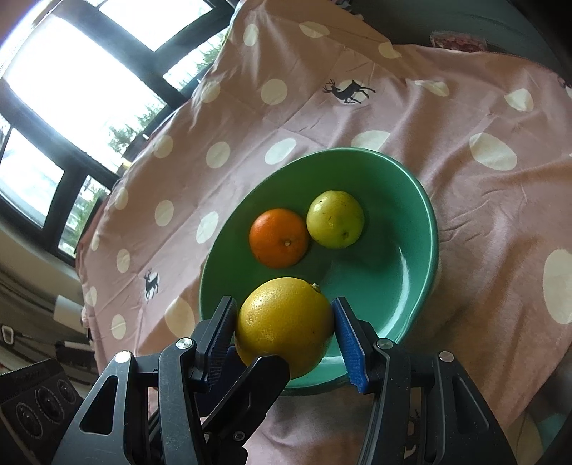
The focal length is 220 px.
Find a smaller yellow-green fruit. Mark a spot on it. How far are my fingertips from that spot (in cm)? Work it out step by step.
Where the fingertips would meet: pixel (286, 305), depth ≈ 12.9 cm
Smaller yellow-green fruit: pixel (335, 219), depth ≈ 18.2 cm
Ahead = object depth - fingertip depth = 18.2 - 12.9 = 5.3 cm
Right of the fingertips ≈ 4.2 cm
Down from the fingertips ≈ -5.8 cm
Total distance = √(ahead² + right² + down²) = √(5.3² + 4.2² + (-5.8)²) = 8.9 cm
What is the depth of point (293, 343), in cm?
9.1
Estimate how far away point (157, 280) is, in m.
0.424
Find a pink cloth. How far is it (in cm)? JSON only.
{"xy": [446, 107], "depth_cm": 21.7}
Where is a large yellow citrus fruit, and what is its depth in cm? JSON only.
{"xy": [284, 323], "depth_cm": 9.4}
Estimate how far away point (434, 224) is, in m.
0.098
